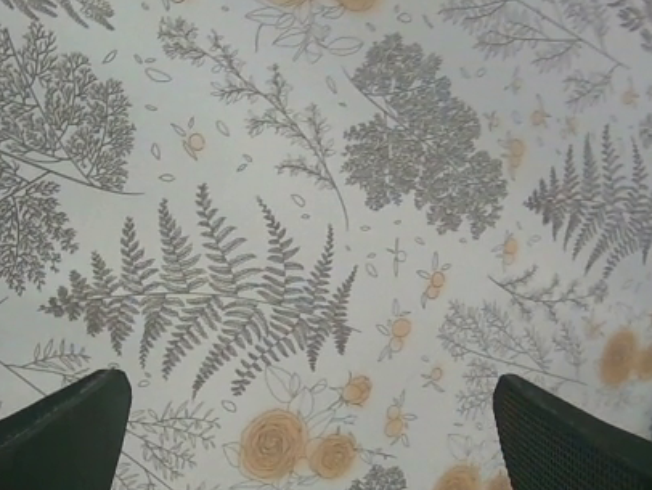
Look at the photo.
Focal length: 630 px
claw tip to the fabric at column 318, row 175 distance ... 19 centimeters.
